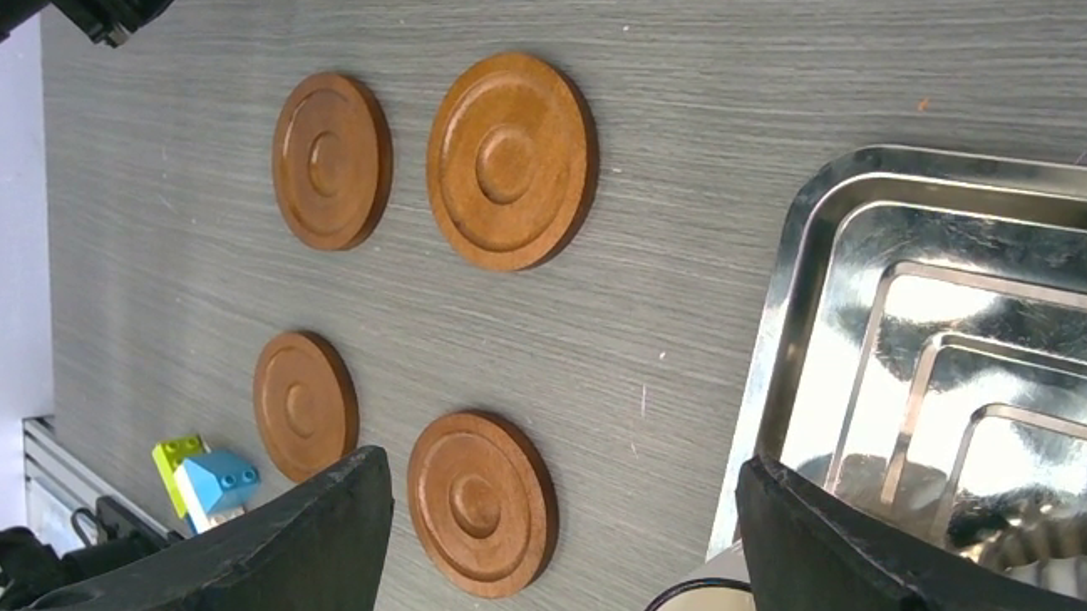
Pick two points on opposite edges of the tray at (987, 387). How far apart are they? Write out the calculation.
Actual span ≈ 13.2 cm
Opposite edges: (1004, 527), (1037, 162)
Span in pixels = √((1037 - 1004)² + (527 - 162)²) = 366 px
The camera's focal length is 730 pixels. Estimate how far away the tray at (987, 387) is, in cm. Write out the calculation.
Depth = focal length · actual span / span in pixels = 730 · 13.2 / 366 = 26.3 cm
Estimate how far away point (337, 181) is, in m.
0.458
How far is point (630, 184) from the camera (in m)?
0.345
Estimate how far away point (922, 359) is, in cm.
28.0
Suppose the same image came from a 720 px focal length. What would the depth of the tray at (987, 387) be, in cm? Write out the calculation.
Depth = focal length · actual span / span in pixels = 720 · 13.2 / 366 = 26.0 cm
